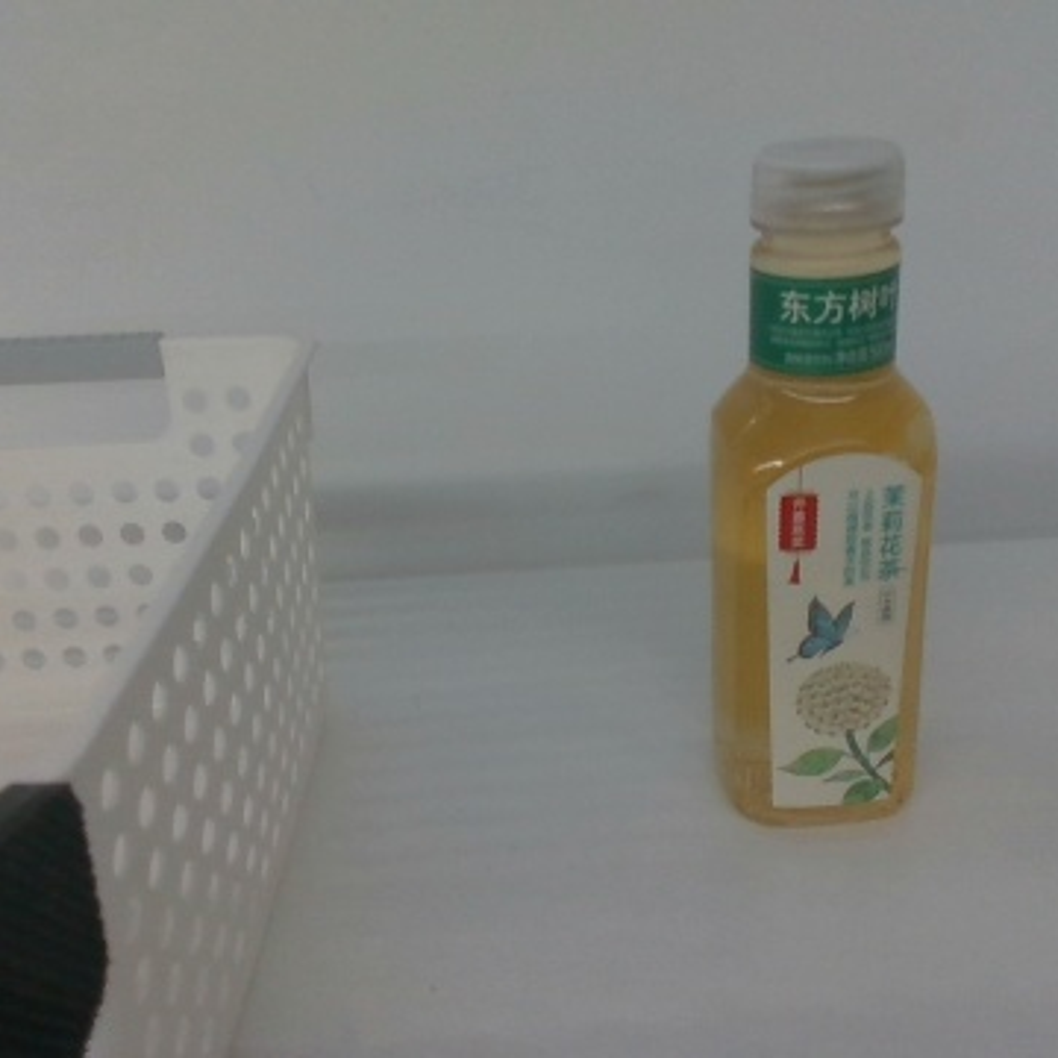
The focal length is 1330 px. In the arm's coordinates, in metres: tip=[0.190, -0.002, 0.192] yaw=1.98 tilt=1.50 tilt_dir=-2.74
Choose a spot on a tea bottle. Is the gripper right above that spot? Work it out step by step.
Tea bottle: at (821, 530)
Going straight down, the gripper lands: below the picture
Error right in the picture ≈ 0.068 m
Error up in the picture ≈ 0.238 m
Picture right, in the arm's axes = (cos(yaw), sin(yaw)) = (cos(1.98), sin(1.98)) = (-0.398, 0.917)
Picture up, in the arm's axes = (-sin(yaw), cos(yaw)) = (-0.917, -0.398)
Move = error right × picture right + error up × picture up = 0.068 × (-0.398, 0.917) + 0.238 × (-0.917, -0.398) = (-0.245, -0.032) m
New position = tip + move = (0.190, -0.002) + (-0.245, -0.032) = (-0.055, -0.034) m
Length of the move = √((-0.245)² + (-0.032)²) = 0.247 m
Lined up (within 0.02 m)? 0.247 ≥ 0.02, so no
